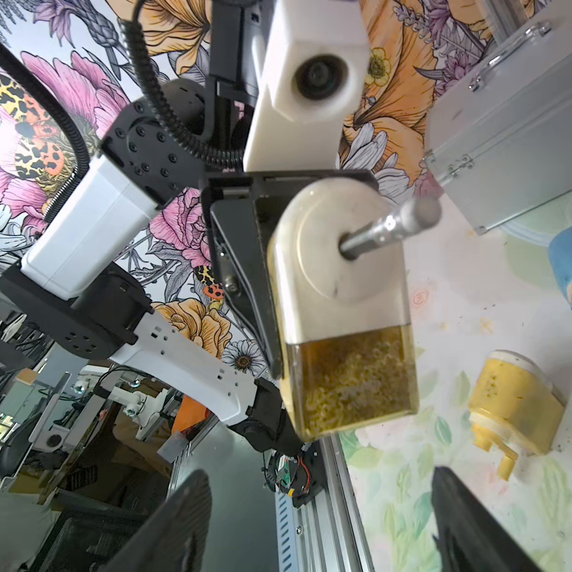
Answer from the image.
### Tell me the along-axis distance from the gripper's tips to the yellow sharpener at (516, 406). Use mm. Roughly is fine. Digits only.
151

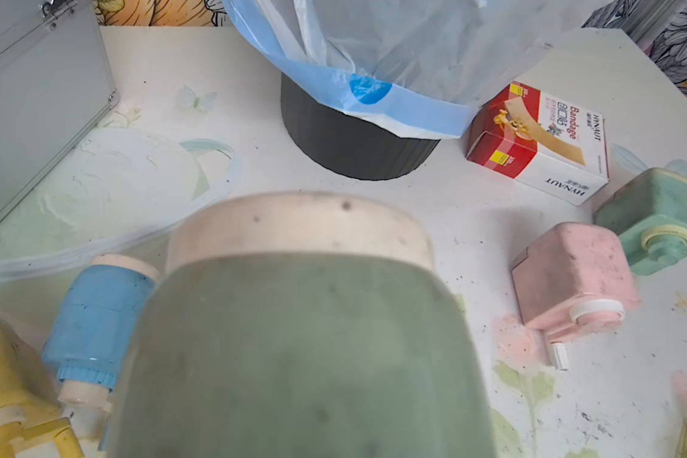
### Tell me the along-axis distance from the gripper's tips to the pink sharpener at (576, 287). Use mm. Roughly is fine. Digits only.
185

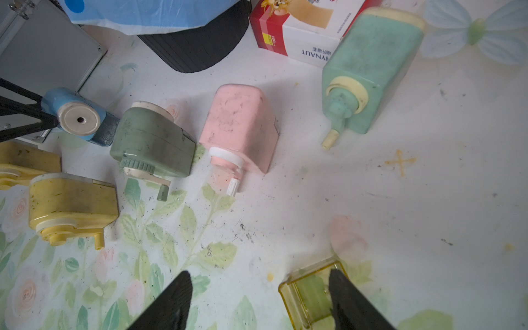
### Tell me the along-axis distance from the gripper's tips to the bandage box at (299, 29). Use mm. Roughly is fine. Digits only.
196

